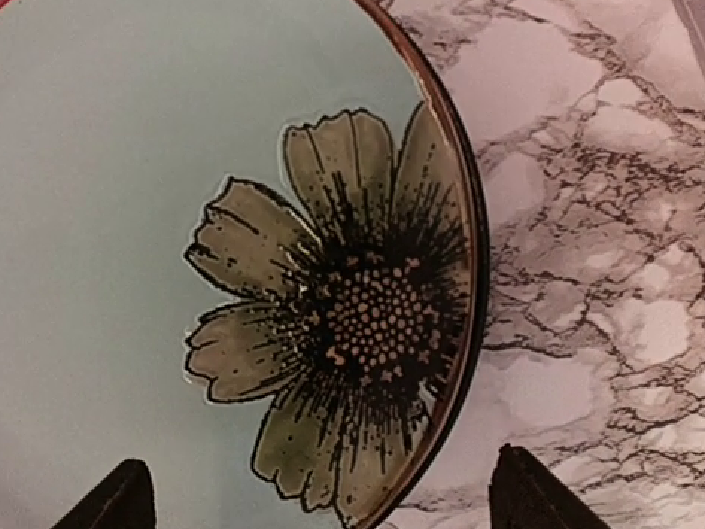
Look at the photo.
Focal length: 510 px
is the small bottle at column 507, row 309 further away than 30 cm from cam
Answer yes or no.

I can't answer that: there isn't a small bottle in the photo.

From the camera, how far is the pale green plate at column 118, row 248? Round it.

Maybe 14 cm.

Camera distance of point column 276, row 444? Round it.

Around 13 cm.

Find the distance between point column 173, row 392 and the camera. Round it.

Depth: 14 cm.

